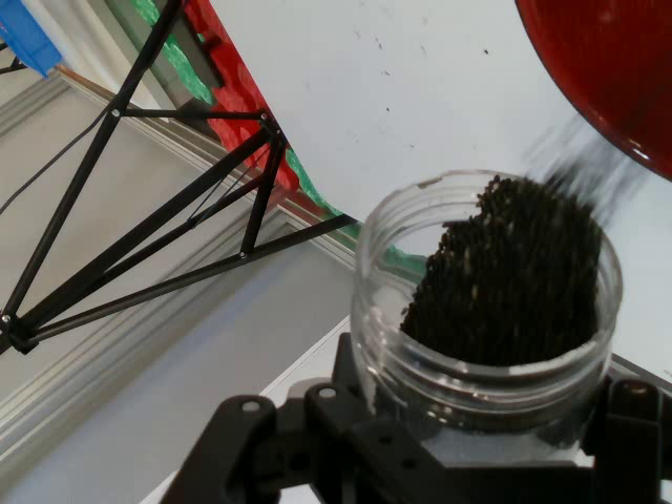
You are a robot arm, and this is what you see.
Query: Is the bowl at (620, 75) less than 20 cm from the camera? (Y/N)
Result: N
Query: quick q: the spot at (631, 263) farther from cam than the spot at (192, 89)? (Y/N)
Result: N
Query: which one is more distant the spot at (97, 180) or the spot at (219, 301)
Result: spot at (97, 180)
Query: What distance is the spot at (269, 206) from the camera at in centimeters?
Result: 110.7
Query: Could you check which is nearer to the camera, the spot at (160, 168) or the spot at (656, 229)?
Result: spot at (656, 229)
Query: For the log: distance between the bowl at (620, 75) and the spot at (656, 229) in centimeters?
Result: 14.6
